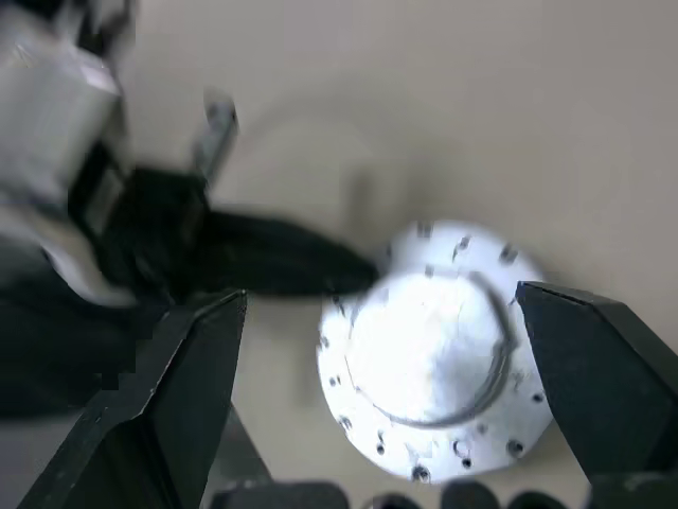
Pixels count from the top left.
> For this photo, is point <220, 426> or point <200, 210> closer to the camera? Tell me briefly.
Point <220, 426>.
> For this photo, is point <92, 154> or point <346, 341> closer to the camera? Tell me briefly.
Point <92, 154>.
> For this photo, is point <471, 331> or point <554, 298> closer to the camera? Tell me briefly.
Point <554, 298>.
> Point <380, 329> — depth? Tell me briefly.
Close to 16.1 centimetres.
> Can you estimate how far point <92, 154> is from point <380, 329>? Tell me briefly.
I get 11.2 centimetres.
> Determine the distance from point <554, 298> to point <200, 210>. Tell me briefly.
It's about 11.6 centimetres.
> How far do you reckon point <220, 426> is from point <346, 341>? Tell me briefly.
Estimated: 9.4 centimetres.
